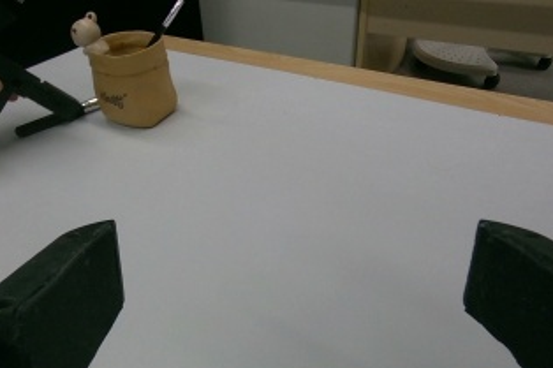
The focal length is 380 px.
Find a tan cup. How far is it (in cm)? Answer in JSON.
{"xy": [132, 83], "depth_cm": 36.7}
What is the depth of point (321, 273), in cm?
24.3
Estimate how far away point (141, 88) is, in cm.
37.3
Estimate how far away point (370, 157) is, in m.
0.333
